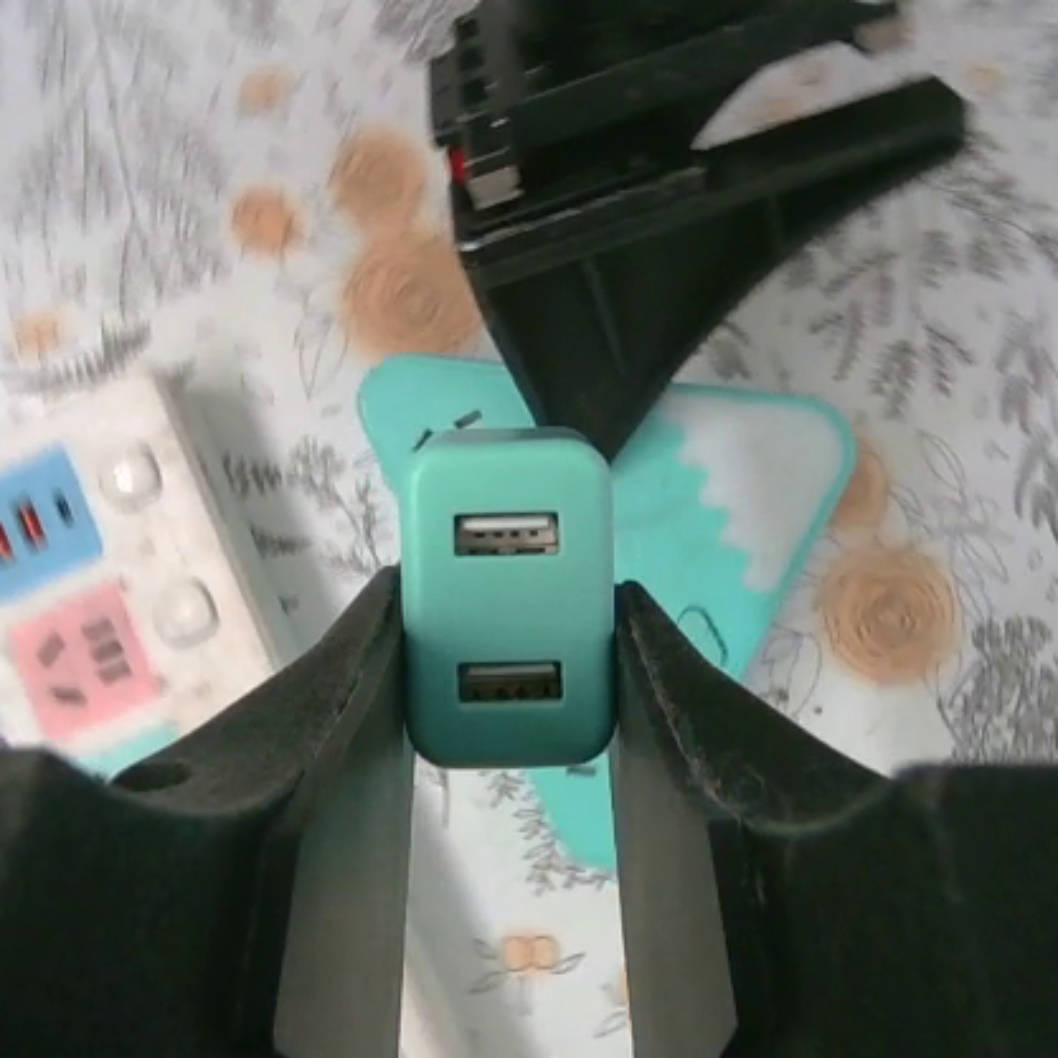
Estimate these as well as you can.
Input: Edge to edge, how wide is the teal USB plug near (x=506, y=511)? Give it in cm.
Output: Something like 2.5 cm.
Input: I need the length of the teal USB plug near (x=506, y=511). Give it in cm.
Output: It measures roughly 4.0 cm.
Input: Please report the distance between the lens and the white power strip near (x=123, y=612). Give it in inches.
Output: I'd estimate 10.8 in.
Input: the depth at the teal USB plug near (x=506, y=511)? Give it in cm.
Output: It's about 11.9 cm away.
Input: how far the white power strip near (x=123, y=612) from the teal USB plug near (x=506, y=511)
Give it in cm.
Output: roughly 19.2 cm
